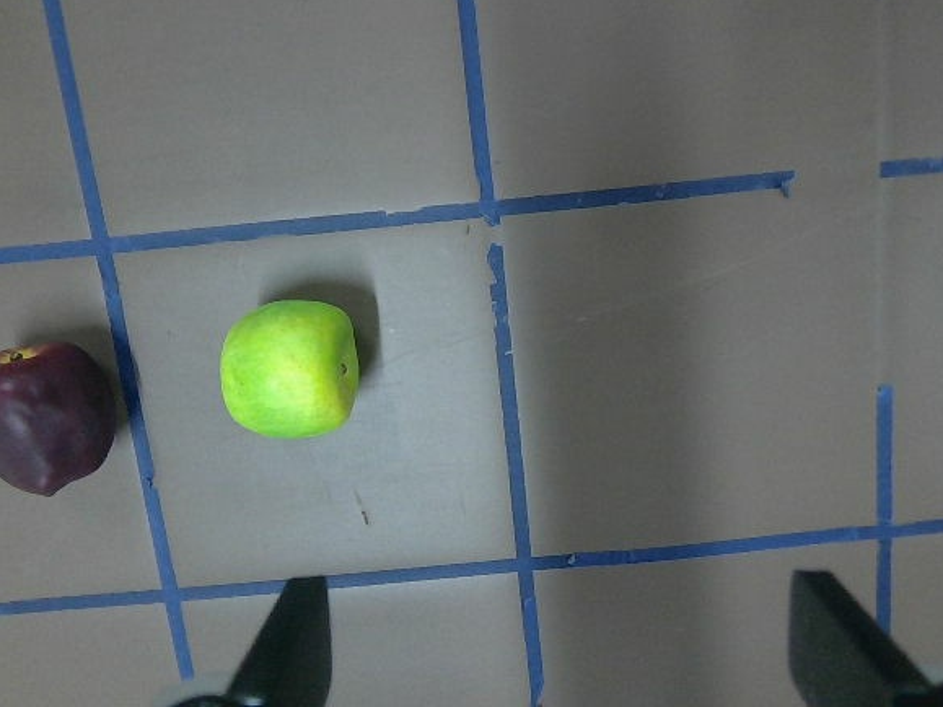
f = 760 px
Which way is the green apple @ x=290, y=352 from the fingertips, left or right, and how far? 12 centimeters to the left.
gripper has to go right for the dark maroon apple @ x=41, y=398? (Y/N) N.
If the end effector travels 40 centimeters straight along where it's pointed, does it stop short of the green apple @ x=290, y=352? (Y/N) N.
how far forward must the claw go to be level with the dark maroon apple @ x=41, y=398 Roughly 26 centimeters.
